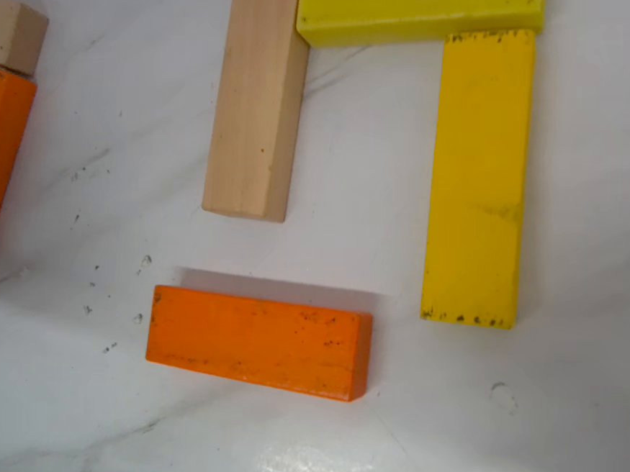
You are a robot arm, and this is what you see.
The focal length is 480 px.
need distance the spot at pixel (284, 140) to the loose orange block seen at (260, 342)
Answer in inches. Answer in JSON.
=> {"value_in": 2.8}
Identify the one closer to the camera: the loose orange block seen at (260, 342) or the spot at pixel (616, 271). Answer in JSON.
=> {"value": "spot at pixel (616, 271)"}
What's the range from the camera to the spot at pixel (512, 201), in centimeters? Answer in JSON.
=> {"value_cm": 14.5}
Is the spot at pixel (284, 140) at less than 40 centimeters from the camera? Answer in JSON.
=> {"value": true}
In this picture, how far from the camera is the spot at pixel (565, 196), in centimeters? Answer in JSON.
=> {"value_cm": 15.0}
